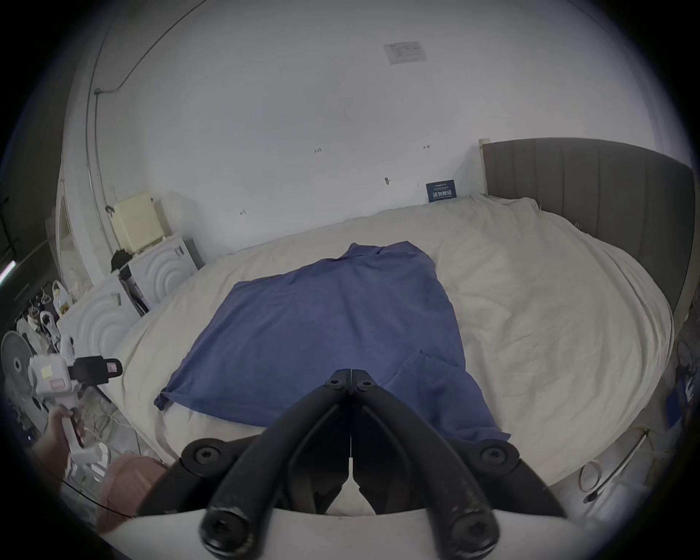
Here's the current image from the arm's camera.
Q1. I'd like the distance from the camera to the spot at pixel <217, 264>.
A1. about 1.167m

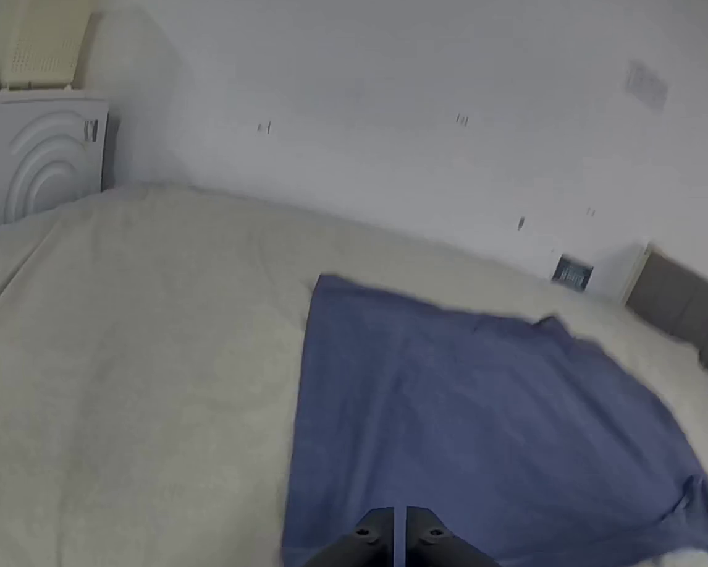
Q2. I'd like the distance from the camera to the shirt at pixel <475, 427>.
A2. about 0.355m

